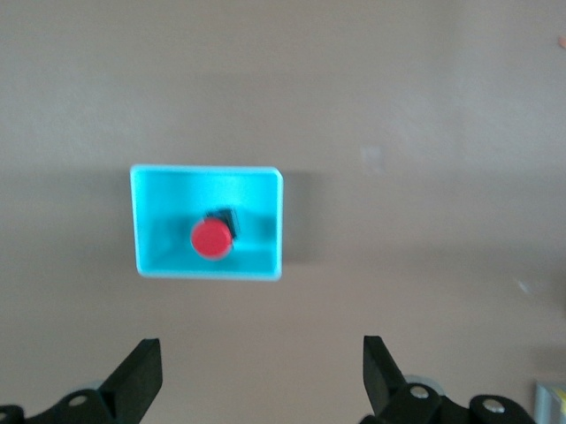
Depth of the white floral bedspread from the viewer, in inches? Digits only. Not in view
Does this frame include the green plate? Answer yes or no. No
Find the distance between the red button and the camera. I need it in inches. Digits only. 13.0
